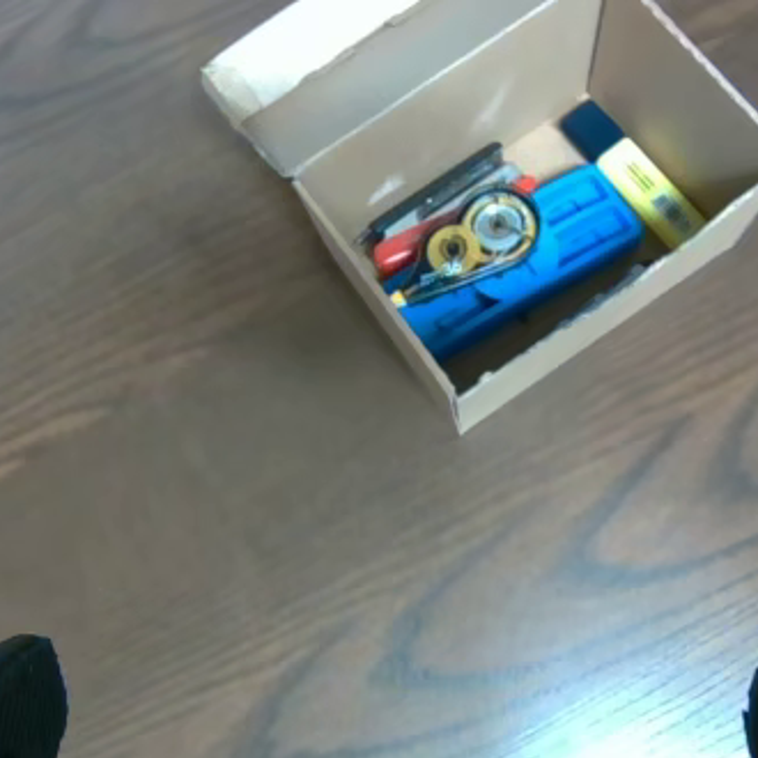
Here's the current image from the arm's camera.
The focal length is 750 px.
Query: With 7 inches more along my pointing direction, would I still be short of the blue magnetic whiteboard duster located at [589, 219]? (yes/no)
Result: Yes
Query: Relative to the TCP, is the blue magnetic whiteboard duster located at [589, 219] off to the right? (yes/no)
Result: Yes
